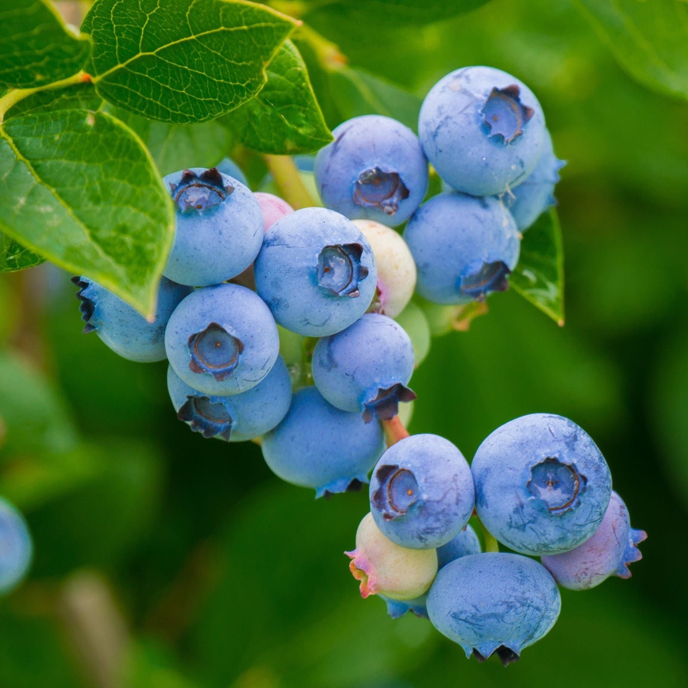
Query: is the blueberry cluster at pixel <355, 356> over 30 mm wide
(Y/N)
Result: Y
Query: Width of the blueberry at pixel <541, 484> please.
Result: Around 16 mm, I'd say.
